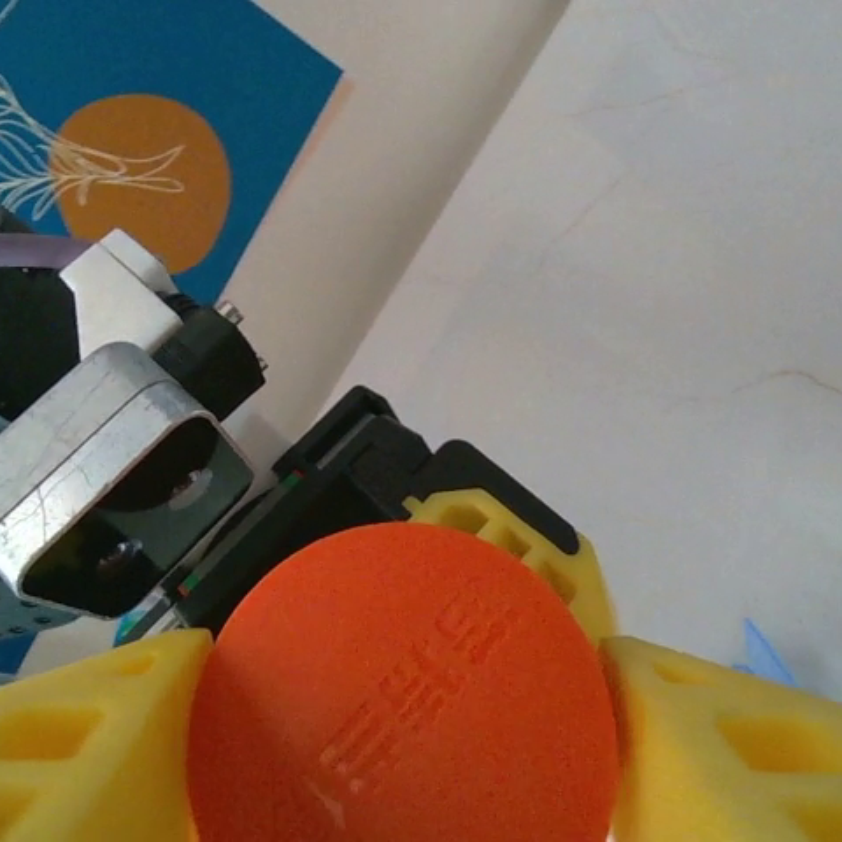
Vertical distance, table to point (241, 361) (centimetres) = 27.6
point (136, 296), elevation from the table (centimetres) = 29.7
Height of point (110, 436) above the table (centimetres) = 29.6
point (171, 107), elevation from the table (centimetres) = 24.6
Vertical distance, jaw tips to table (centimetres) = 25.9
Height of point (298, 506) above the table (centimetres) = 24.2
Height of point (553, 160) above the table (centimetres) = 0.0
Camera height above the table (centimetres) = 32.2
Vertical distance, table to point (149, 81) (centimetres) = 27.1
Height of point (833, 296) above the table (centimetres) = 0.0
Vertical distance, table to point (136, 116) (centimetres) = 26.8
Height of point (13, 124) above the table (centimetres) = 34.7
